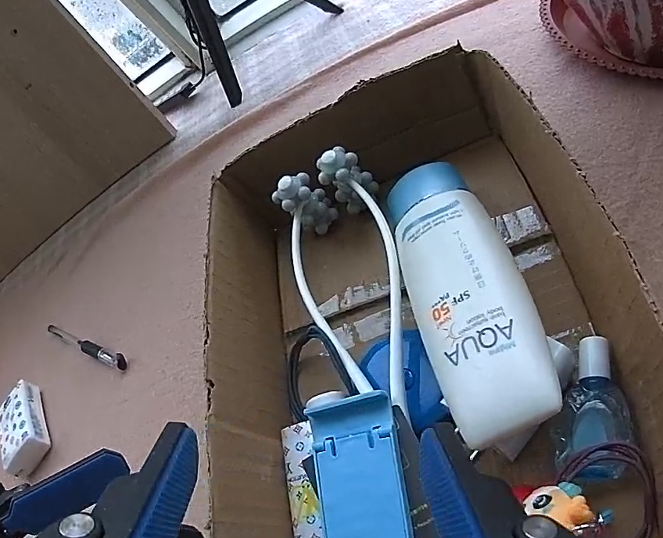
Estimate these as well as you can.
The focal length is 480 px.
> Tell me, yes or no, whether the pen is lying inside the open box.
No, it's outside.
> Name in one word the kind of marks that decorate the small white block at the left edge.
Dots
> I'd like the distance from the camera to the white-handled massage roller at <339, 168>.
24.5 cm
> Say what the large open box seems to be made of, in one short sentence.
It seems to be made of brown cardboard.
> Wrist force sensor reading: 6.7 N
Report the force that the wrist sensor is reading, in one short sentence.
The wrist force sensor reads 6.7 N.
